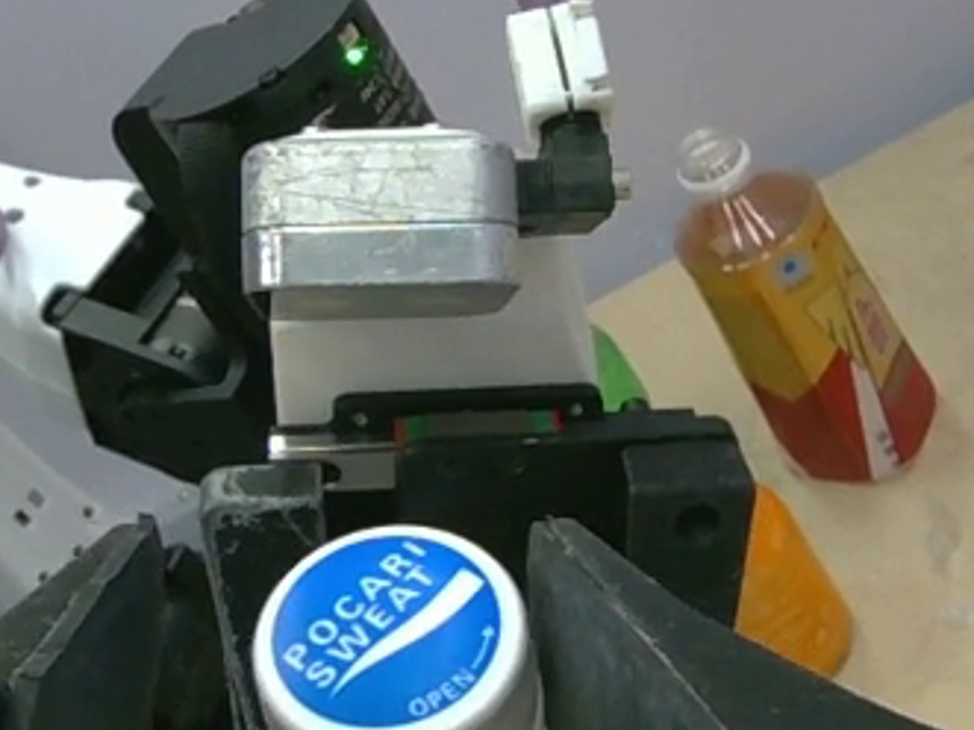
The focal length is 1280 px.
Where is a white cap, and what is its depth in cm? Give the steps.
Location: (398, 684)
Edges: (269, 727), (535, 678)
Size in the image = sqrt((535 - 269)^2 + (727 - 678)^2) = 270 px
Real size: about 2.7 cm
Distance = focal length * real size / size in the image = 1280 * 2.7 / 270 = 12.8 cm
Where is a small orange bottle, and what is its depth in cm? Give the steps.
Location: (795, 304)
Edges: (728, 341), (860, 265)
Size in the image = sqrt((860 - 728)^2 + (341 - 265)^2) = 152 px
Real size: about 6.4 cm
Distance = focal length * real size / size in the image = 1280 * 6.4 / 152 = 53.9 cm
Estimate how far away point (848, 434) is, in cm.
56.3
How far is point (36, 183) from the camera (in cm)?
40.7
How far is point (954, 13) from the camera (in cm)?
75.8
